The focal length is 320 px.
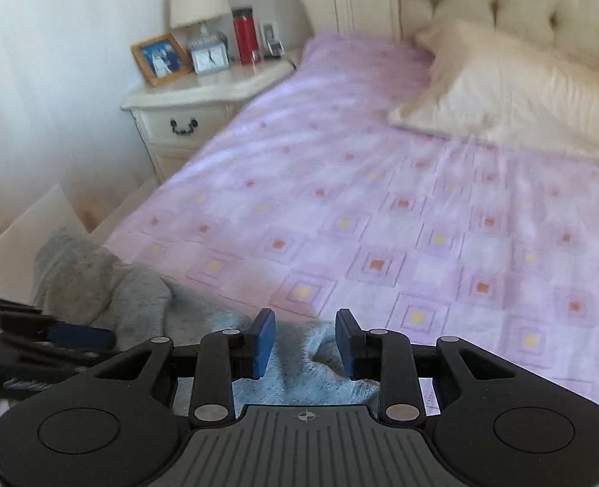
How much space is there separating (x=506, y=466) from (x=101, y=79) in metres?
1.140

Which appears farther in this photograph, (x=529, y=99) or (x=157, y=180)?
(x=157, y=180)

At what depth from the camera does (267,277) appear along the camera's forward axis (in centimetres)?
27.9

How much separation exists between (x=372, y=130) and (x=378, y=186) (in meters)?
0.138

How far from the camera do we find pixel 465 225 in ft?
0.937

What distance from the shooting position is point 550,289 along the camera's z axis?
0.219 meters

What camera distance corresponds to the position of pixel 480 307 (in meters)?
0.223

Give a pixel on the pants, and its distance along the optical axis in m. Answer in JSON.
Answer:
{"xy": [105, 288], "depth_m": 0.236}

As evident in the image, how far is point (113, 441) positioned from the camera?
0.044 m

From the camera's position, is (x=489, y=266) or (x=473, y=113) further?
(x=473, y=113)

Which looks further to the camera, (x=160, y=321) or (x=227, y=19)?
(x=227, y=19)

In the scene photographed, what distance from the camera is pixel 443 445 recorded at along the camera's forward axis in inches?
1.77

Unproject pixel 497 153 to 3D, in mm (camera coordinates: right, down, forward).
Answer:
(269, -124, 370)

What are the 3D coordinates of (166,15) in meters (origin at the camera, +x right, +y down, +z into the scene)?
(-0.484, -0.816, 0.873)

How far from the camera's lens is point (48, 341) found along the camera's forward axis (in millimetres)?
164

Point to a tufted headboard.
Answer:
[527, 0]

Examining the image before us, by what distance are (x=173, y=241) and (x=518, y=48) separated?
0.657 meters

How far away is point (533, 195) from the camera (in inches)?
11.94

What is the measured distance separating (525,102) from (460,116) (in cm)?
11.3
